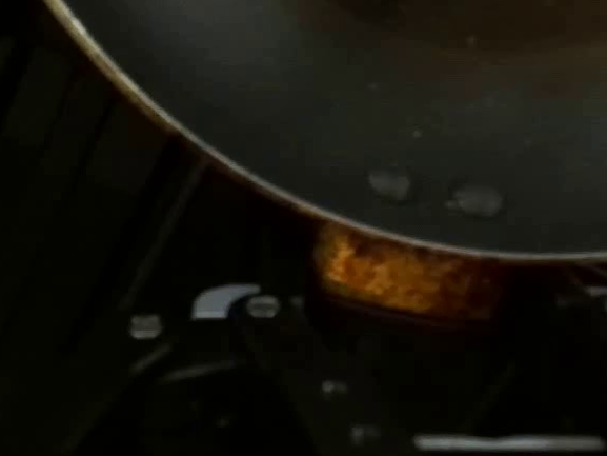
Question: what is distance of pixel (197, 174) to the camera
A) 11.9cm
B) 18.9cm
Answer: B) 18.9cm

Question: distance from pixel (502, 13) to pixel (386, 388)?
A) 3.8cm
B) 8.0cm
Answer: B) 8.0cm

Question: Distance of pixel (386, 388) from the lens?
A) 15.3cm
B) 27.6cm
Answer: A) 15.3cm

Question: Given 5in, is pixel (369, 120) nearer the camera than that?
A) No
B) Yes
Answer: A) No

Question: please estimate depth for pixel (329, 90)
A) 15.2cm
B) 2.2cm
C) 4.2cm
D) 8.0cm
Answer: A) 15.2cm

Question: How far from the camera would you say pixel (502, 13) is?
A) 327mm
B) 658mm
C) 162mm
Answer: C) 162mm

